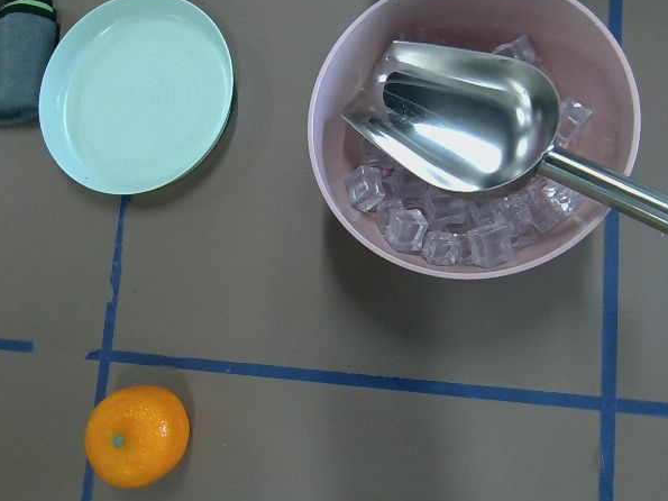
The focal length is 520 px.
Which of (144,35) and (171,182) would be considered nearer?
(171,182)

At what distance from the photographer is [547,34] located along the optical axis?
13.94 inches

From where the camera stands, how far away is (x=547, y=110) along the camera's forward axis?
0.310 meters

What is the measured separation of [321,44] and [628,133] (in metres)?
0.260

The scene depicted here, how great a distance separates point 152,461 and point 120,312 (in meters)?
0.135

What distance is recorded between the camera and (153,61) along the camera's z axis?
480mm

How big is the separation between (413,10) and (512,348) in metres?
0.254

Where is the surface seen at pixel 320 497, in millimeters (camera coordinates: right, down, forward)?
(-10, 191, 401)

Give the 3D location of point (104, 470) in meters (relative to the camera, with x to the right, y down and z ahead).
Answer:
(-0.169, 0.162, 0.383)

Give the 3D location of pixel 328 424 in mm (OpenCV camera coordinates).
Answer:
(-4, 137, 407)

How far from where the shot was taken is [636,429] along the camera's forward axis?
1.203 feet

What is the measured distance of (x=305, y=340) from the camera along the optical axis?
16.55 inches

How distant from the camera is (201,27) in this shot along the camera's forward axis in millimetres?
470

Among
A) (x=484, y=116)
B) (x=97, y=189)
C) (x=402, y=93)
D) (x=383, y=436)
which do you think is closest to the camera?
(x=484, y=116)

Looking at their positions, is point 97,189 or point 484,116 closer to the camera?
point 484,116

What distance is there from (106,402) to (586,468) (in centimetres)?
35.9

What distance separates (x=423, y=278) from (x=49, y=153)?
366 millimetres

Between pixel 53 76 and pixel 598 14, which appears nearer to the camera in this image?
pixel 598 14

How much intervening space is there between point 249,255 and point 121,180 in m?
0.138

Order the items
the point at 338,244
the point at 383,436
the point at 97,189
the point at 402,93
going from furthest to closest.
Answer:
the point at 97,189, the point at 338,244, the point at 383,436, the point at 402,93

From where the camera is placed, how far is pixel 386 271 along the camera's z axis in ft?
1.369

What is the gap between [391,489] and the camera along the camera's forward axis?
1.285 feet

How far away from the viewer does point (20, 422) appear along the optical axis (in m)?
0.457
